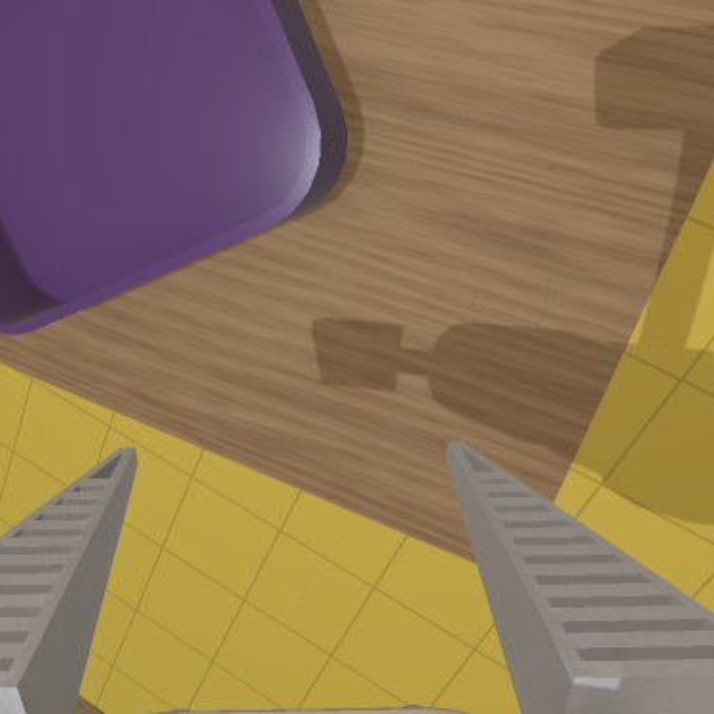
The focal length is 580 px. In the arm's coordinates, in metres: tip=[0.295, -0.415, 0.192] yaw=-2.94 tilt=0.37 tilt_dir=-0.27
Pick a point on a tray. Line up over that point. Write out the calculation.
Tray: pixel (90, 71)
Where the gripper would land: (366, 332)
Error right in the picture ≈ -0.130 m
Error up in the picture ≈ 0.116 m
Picture right, in the arm's axes = (cos(yaw), sin(yaw)) = (cos(-2.94), sin(-2.94)) = (-0.980, -0.200)
Picture up, in the arm's axes = (-sin(yaw), cos(yaw)) = (0.200, -0.980)
Move = error right × picture right + error up × picture up = -0.130 × (-0.980, -0.200) + 0.116 × (0.200, -0.980) = (0.151, -0.088) m
Goal = tip + move = (0.295, -0.415) + (0.151, -0.088) = (0.446, -0.503) m
Distance to move = √(0.151² + (-0.088)²) = 0.175 m
Lined up already (within 0.02 m)? 0.175 ≥ 0.02, so no
